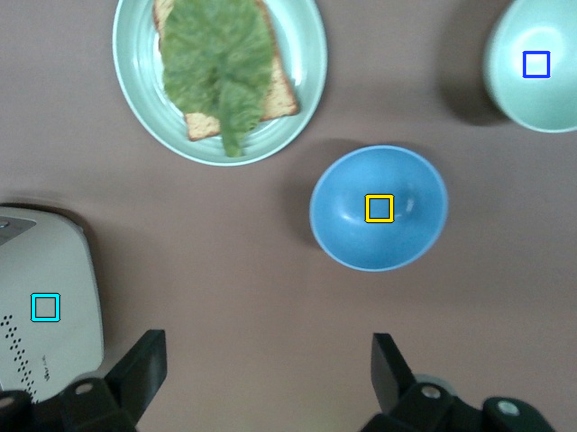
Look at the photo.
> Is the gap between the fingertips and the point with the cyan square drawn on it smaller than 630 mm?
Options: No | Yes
Yes
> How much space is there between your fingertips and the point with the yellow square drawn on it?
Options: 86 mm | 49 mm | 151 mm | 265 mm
265 mm
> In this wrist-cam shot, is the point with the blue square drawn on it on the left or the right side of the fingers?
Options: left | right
right
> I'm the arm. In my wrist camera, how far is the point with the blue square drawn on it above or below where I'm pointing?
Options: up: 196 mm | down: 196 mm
up: 196 mm
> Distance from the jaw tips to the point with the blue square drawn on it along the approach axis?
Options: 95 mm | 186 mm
186 mm
